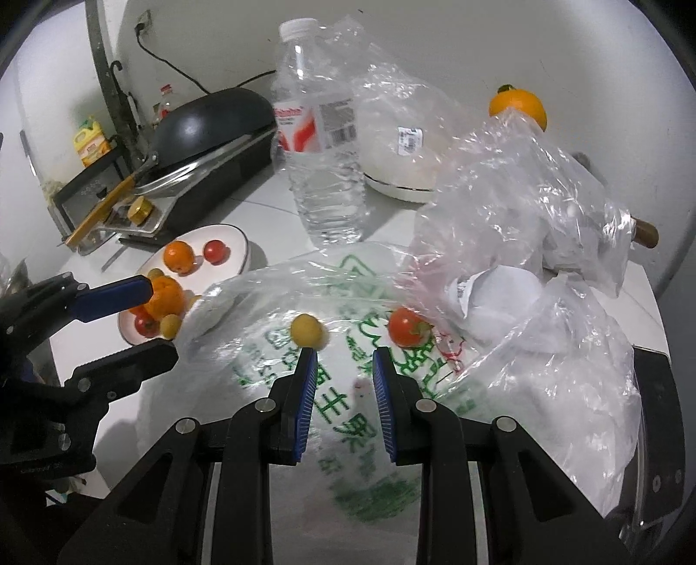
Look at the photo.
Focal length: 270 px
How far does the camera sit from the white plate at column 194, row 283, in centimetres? 26.8 centimetres
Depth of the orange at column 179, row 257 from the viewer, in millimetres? 260 millimetres
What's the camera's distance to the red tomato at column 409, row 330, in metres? 0.175 metres
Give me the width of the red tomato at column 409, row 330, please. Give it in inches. 1.2 inches
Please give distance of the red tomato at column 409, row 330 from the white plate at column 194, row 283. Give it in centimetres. 23.4 centimetres
